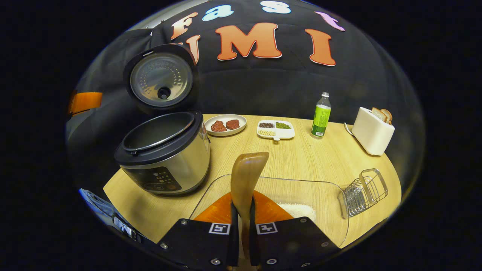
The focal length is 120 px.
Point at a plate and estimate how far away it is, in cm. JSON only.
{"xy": [283, 134], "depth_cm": 45.1}
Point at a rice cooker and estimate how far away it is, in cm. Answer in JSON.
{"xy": [161, 155], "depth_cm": 16.0}
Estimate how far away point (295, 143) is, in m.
0.41
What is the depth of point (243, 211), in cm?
9.0
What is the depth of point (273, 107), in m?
0.65
